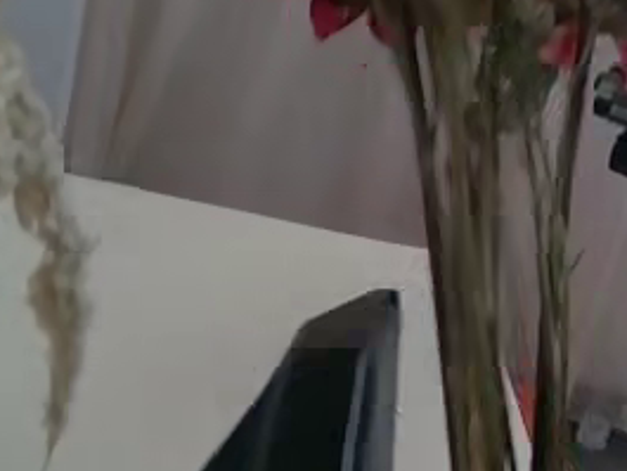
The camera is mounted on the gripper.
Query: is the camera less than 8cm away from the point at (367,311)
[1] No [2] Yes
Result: [1] No
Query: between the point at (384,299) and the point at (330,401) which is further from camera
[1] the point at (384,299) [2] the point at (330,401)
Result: [1] the point at (384,299)
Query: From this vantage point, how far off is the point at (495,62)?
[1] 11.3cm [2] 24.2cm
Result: [1] 11.3cm
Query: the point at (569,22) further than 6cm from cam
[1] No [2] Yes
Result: [2] Yes
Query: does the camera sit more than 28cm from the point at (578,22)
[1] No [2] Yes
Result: [1] No
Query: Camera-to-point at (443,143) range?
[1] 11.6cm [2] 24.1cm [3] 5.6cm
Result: [1] 11.6cm
